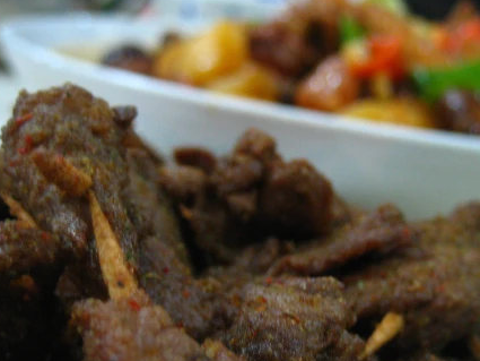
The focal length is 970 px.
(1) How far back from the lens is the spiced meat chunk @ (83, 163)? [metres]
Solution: ~0.181 metres
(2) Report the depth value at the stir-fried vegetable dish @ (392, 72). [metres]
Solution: ~0.327 metres
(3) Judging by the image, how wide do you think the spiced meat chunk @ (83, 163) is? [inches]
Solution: ~1.1 inches
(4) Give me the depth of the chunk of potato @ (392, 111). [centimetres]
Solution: ~30.8 centimetres
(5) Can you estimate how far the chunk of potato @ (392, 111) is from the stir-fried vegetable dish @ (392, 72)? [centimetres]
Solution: ~2.5 centimetres
